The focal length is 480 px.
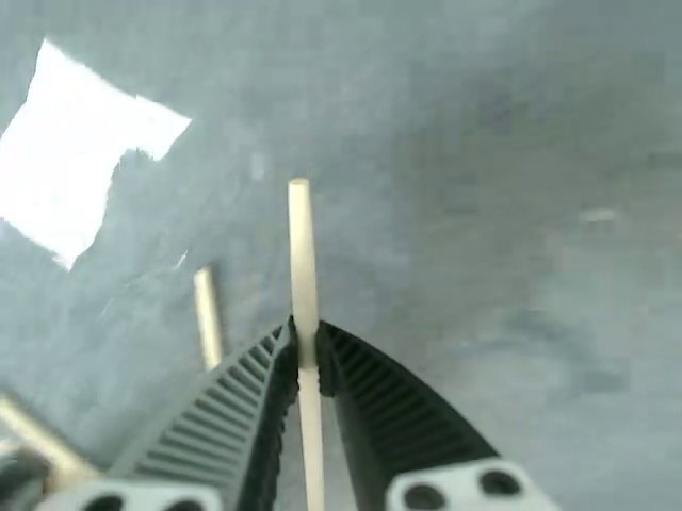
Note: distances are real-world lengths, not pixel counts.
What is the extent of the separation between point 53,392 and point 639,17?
0.272 meters

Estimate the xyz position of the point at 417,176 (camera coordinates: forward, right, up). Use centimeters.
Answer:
(18.2, 3.0, 3.1)

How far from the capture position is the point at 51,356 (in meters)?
0.206

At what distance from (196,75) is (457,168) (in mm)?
99

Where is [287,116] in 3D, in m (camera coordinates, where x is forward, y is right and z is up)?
(0.170, -0.018, 0.049)

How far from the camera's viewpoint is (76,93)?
16.3 cm

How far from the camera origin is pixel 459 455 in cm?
8.1

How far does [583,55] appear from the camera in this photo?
166 mm

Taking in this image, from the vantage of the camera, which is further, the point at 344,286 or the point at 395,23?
the point at 344,286

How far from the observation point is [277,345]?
115mm

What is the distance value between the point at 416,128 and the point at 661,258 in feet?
0.404

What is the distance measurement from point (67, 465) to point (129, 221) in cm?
13.2

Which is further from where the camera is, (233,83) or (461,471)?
(233,83)

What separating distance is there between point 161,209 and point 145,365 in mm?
74

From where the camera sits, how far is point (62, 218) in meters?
0.181

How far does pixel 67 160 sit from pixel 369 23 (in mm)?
115

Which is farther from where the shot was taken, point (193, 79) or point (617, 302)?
point (617, 302)

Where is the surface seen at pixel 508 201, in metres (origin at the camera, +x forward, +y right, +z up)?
(0.189, 0.067, 0.022)

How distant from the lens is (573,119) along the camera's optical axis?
0.176m

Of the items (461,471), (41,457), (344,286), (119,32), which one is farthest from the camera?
(41,457)

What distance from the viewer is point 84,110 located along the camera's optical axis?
0.165 meters

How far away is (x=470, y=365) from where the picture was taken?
223 mm

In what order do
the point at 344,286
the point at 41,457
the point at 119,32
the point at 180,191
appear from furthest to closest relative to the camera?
1. the point at 41,457
2. the point at 344,286
3. the point at 180,191
4. the point at 119,32
